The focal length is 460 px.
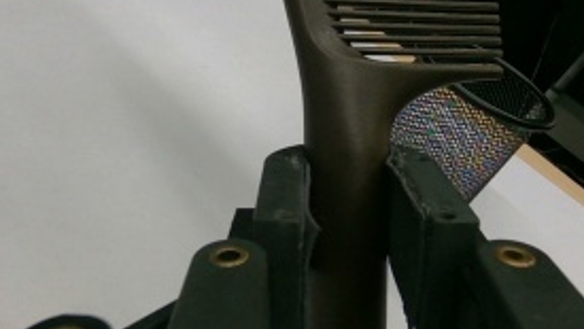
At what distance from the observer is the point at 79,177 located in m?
0.227

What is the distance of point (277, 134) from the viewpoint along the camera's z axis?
12.30 inches

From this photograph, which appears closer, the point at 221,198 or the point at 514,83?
the point at 221,198

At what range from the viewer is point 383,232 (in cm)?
8.6

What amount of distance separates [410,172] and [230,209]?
17.6 centimetres

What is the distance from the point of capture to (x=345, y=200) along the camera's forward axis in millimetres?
85

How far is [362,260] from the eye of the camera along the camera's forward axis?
8.5 centimetres

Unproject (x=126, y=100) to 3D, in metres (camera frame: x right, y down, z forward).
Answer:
(-0.099, -0.038, 0.279)

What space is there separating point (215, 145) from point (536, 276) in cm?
23.6

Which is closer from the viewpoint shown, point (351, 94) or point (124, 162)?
point (351, 94)

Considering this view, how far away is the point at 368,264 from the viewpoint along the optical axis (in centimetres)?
8.5

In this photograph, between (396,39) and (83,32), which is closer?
(396,39)

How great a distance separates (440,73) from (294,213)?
42mm

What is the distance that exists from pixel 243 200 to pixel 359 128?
0.588 ft

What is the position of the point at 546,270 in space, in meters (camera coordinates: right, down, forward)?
(0.034, 0.014, 0.061)

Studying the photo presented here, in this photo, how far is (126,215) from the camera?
22.2 centimetres

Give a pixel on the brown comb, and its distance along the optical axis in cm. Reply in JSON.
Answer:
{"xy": [357, 115], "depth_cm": 8.4}

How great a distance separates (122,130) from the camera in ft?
0.855
